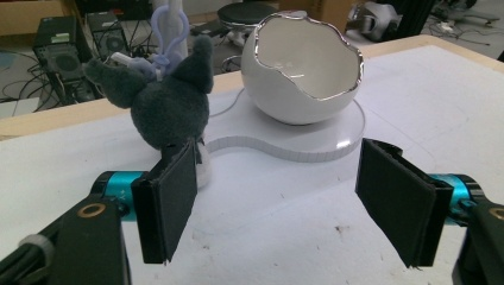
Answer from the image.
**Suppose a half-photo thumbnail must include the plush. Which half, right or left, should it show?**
left

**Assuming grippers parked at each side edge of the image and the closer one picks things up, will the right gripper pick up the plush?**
no

